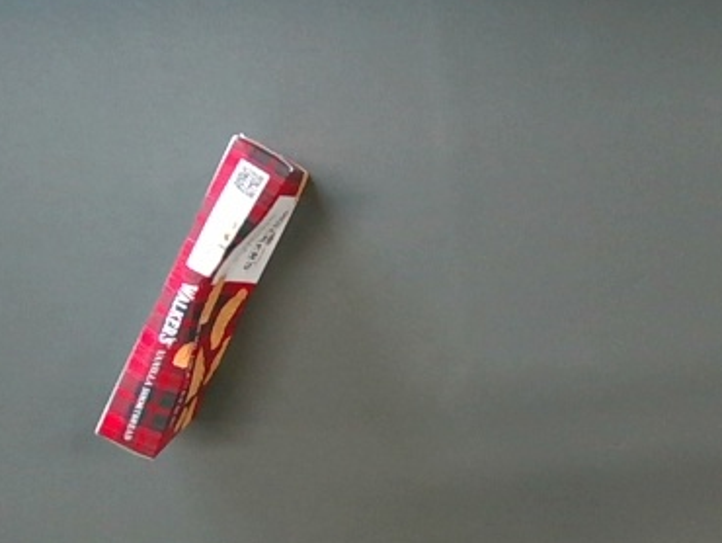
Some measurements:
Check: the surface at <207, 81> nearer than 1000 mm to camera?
yes
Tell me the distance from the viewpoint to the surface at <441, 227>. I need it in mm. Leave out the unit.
566
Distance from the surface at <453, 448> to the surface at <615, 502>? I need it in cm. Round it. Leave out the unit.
14
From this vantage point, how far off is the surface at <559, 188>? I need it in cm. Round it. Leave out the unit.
56
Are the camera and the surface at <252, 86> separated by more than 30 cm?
yes
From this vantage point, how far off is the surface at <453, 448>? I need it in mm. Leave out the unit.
575
